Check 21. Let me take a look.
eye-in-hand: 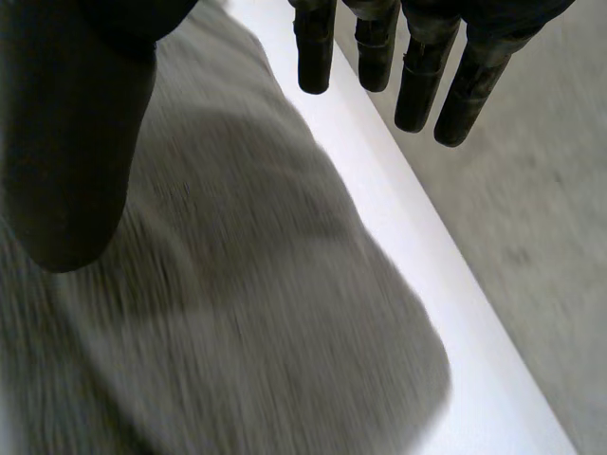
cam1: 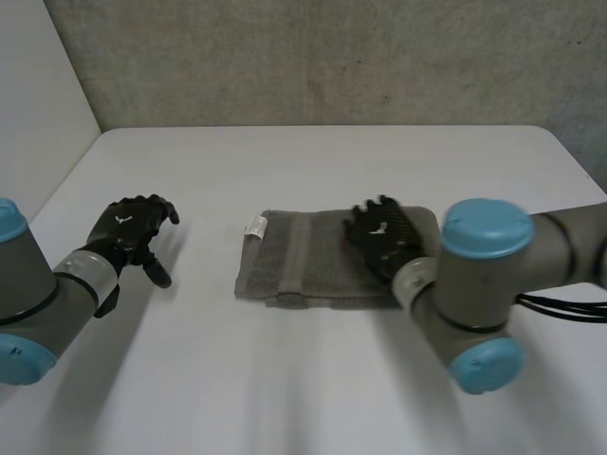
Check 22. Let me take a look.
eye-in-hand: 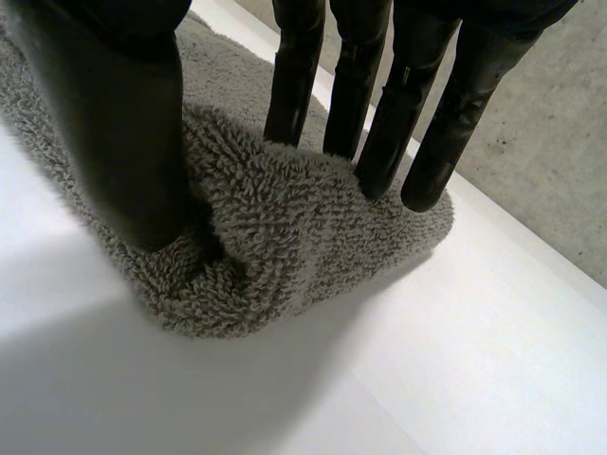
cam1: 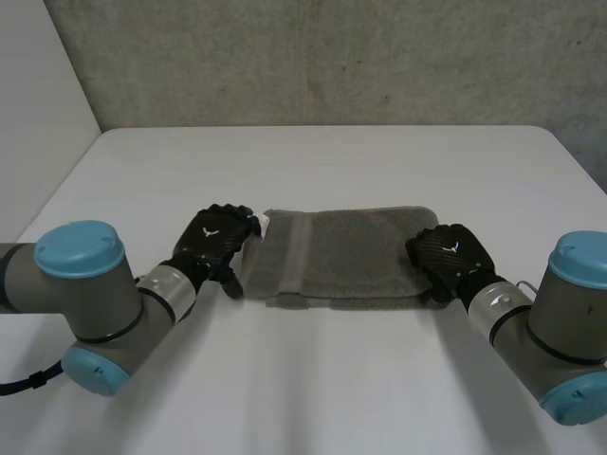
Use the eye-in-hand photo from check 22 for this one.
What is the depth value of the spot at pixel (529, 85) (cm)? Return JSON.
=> {"estimate_cm": 53.8}
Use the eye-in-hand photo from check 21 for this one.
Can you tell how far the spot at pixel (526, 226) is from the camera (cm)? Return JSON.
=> {"estimate_cm": 54.0}
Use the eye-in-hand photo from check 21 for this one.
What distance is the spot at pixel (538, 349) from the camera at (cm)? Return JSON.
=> {"estimate_cm": 53.4}
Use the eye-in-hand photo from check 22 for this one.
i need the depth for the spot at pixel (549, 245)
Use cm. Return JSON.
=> {"estimate_cm": 55.6}
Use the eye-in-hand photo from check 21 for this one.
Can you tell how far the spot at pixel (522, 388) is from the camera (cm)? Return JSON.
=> {"estimate_cm": 48.7}
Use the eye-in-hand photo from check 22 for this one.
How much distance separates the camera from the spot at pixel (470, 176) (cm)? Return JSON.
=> {"estimate_cm": 60.0}
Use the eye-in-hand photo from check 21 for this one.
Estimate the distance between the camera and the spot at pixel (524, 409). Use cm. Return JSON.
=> {"estimate_cm": 45.7}
